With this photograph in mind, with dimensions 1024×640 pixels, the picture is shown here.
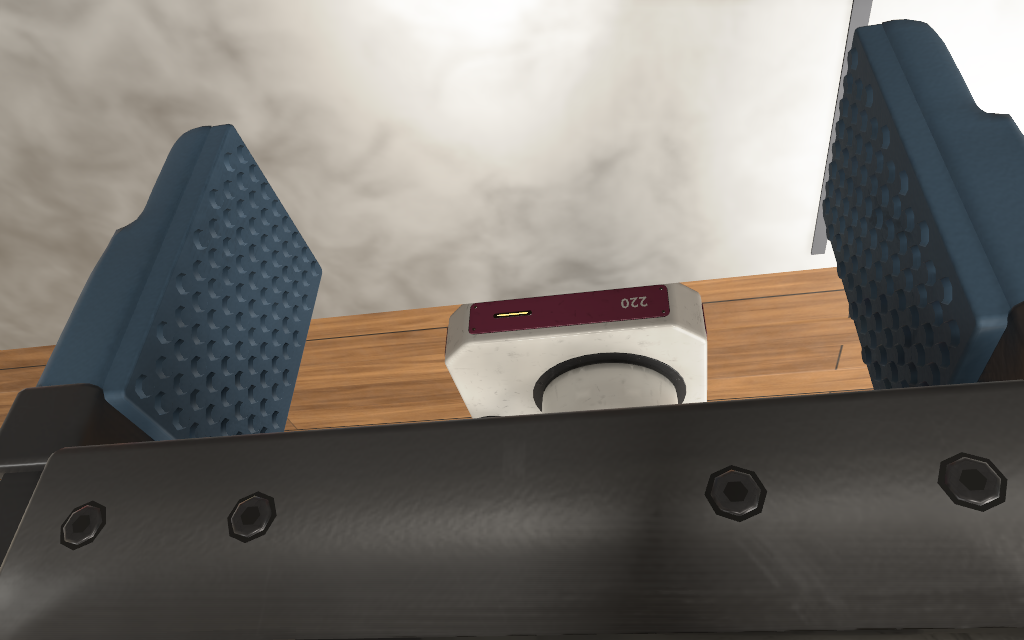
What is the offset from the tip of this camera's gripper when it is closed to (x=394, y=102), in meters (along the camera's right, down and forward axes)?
(-0.080, -0.114, 0.355)

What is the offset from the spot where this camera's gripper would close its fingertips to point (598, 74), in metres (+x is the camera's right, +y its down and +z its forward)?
(0.048, -0.125, 0.333)

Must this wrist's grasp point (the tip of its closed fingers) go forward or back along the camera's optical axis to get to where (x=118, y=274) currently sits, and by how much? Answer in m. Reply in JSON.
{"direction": "back", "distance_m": 0.025}

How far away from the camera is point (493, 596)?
0.199 feet

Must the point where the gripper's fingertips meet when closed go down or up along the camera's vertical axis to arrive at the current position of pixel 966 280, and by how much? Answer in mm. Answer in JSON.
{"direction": "down", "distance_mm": 22}

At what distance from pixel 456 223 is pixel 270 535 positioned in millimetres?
512

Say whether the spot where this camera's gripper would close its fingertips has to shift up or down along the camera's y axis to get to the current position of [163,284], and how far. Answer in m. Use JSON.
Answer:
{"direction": "down", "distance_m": 0.021}

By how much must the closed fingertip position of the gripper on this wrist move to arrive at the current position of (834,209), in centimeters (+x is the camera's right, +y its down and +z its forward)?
(4.8, 0.7, -0.4)

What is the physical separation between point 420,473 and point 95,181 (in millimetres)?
575

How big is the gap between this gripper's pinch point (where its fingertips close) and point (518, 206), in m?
0.430

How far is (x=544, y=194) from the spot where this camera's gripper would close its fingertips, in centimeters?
42.1

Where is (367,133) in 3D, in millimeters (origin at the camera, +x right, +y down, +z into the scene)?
(-97, -125, 505)

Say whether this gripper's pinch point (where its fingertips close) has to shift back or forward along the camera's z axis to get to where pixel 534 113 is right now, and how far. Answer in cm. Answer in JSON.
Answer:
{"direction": "forward", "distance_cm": 35.8}

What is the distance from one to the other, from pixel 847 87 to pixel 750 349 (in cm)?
217.1

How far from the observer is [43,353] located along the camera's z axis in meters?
2.326

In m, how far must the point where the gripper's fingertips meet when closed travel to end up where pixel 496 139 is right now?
0.388

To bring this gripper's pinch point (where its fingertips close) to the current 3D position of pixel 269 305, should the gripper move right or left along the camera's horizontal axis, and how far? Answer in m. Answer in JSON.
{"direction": "left", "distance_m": 0.046}

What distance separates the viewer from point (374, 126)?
50.0cm

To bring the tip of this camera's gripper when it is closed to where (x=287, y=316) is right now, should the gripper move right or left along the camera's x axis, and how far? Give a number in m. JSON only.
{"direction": "left", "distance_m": 0.045}

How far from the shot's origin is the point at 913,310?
0.091 meters
